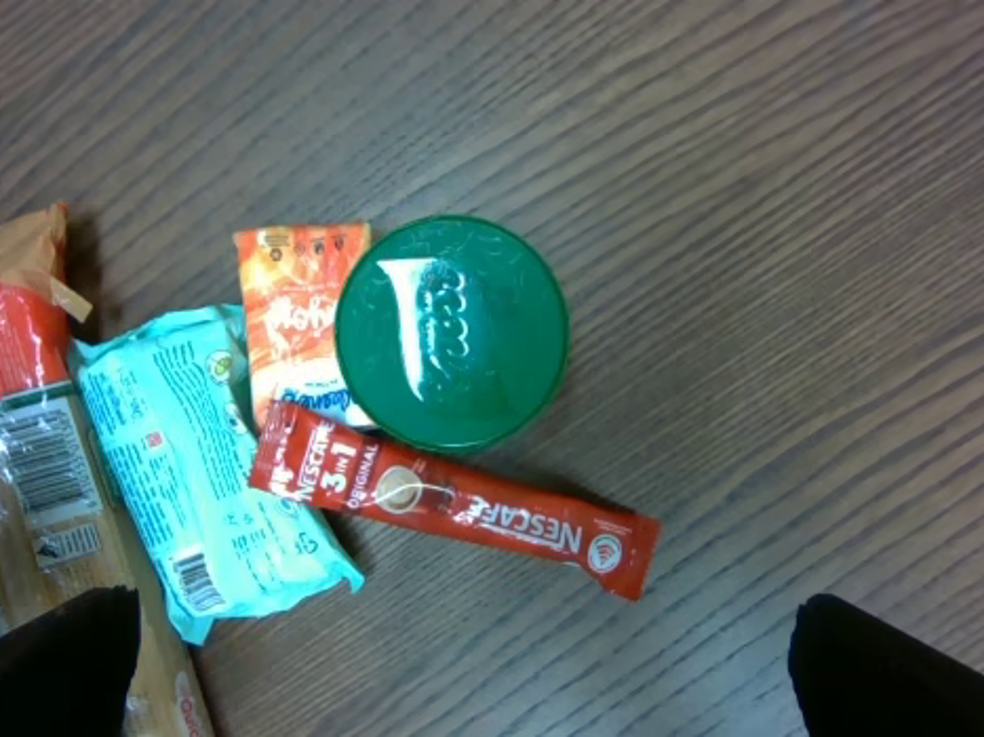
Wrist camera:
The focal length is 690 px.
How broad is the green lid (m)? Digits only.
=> 0.064
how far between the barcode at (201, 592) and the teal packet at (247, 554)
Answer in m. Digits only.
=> 0.025
